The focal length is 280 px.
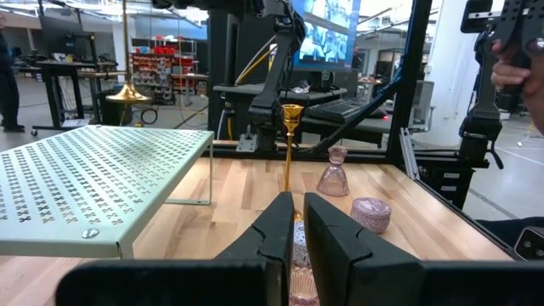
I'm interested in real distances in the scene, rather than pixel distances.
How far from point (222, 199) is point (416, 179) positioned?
418mm

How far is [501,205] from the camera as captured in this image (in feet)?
5.769

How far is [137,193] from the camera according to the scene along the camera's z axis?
0.235 meters

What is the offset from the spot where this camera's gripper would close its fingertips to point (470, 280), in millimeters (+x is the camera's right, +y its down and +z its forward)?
(16, -3, -74)

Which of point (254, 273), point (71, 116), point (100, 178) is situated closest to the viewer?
point (254, 273)

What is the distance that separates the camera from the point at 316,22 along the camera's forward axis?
1.025 meters

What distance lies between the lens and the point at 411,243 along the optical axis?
0.365 metres

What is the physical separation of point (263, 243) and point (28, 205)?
0.236m

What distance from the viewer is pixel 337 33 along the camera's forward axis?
44.82 inches

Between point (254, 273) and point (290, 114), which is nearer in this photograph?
point (254, 273)

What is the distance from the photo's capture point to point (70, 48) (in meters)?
3.063

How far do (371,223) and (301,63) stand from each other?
0.778 meters

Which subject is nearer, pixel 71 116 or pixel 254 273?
pixel 254 273

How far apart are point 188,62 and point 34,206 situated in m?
3.794

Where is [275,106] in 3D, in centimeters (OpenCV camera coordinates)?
(0.3, -11.0, 61.9)

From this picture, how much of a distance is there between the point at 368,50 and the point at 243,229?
3430mm

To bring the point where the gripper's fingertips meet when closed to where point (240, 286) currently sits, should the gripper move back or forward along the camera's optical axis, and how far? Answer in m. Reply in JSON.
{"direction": "back", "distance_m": 0.074}

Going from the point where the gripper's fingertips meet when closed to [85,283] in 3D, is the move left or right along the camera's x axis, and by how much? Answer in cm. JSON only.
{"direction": "left", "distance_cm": 3.5}

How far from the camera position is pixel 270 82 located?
2.026ft

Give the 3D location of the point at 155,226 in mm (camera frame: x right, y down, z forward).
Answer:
(-167, 99, 383)

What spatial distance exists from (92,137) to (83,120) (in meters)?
3.278

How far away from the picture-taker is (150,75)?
3573 millimetres

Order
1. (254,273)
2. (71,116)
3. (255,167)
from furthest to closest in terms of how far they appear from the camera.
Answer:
(71,116)
(255,167)
(254,273)

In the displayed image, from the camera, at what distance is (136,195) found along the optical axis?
0.763 feet

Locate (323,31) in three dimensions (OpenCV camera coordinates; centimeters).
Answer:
(19.1, -48.4, 106.8)

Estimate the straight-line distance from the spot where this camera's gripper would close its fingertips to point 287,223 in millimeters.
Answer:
33

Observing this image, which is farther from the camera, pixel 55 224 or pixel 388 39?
pixel 388 39
